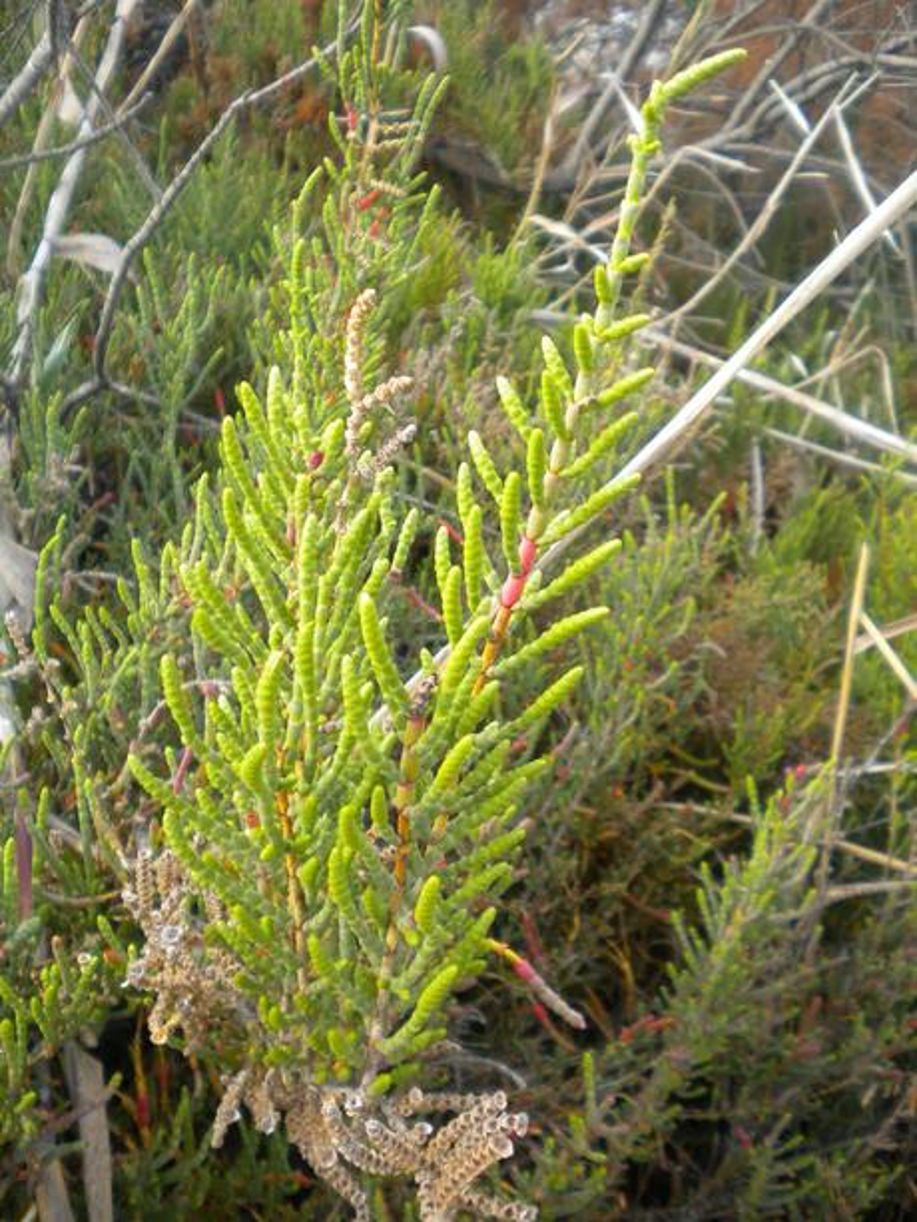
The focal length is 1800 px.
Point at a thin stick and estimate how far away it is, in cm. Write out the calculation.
Pixel: (166, 208)
Edges: (62, 407), (329, 44)
Apparent span = sqrt((329 - 62)^2 + (407 - 44)^2) = 451 px
Physical span ≈ 15.0 cm
Depth = focal length * physical span / apparent span = 1800 * 15.0 / 451 = 59.9 cm
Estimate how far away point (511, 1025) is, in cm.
62.6
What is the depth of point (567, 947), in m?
0.639
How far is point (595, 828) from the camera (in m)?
0.680
